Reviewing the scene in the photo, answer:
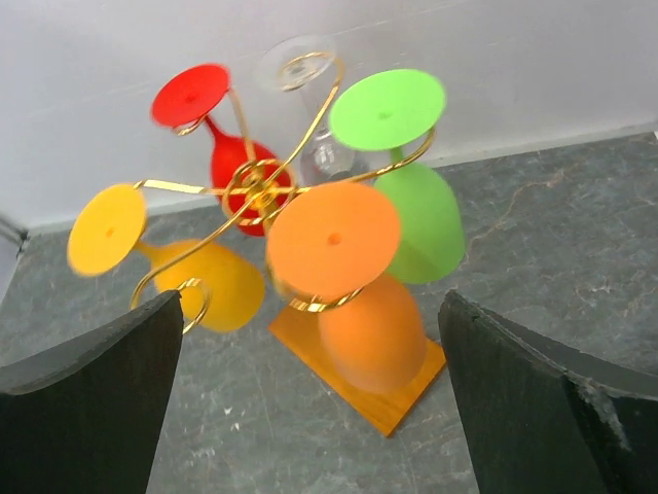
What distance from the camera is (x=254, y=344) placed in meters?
0.617

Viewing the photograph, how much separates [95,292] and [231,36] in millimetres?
489

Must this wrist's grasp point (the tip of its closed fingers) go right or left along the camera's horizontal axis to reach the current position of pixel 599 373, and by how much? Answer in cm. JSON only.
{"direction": "right", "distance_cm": 5.6}

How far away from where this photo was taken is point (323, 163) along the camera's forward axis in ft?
1.364

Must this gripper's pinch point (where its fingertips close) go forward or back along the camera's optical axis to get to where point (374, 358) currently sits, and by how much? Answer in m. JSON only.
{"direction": "forward", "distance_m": 0.161}

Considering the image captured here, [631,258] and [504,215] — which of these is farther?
[504,215]

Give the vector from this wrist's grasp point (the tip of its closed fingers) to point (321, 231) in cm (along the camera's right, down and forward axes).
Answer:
(0.2, -2.6, 9.9)

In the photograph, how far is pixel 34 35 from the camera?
0.543 meters

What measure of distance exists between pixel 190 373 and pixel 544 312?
0.471 metres

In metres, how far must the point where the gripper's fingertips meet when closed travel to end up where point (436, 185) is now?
0.232

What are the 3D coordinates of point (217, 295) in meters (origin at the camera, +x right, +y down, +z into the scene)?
(-0.101, 0.044, 0.400)

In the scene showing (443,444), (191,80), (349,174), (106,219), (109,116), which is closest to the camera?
(106,219)

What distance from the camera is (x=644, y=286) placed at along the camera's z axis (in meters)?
0.518

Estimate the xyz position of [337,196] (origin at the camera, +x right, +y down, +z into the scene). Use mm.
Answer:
(5, -29, 257)

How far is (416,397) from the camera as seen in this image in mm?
503

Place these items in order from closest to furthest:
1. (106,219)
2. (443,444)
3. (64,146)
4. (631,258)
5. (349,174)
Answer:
(106,219) < (349,174) < (443,444) < (631,258) < (64,146)

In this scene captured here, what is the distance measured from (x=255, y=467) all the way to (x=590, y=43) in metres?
0.653

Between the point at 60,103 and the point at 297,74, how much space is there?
0.475 meters

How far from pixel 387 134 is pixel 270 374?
1.338ft

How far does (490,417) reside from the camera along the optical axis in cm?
10.7

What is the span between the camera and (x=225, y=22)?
0.528 metres

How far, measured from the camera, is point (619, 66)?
0.569 metres

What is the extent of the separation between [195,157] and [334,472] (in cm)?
51.4

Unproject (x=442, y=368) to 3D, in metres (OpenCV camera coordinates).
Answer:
(0.131, 0.141, 0.519)

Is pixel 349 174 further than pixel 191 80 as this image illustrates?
Yes

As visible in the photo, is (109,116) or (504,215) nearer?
(504,215)

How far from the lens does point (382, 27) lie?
53.0cm
